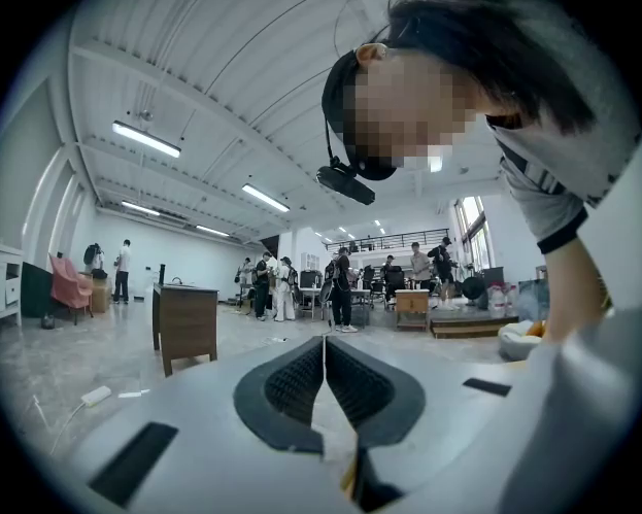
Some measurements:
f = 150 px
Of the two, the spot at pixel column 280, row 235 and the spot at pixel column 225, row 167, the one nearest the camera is the spot at pixel column 225, row 167.
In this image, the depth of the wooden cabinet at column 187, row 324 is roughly 0.9 m.
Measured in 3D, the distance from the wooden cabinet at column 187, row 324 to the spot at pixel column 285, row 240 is 4.3 m.
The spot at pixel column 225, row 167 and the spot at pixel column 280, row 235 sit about 3.0 m from each other.
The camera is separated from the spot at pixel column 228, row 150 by 2.1 m.
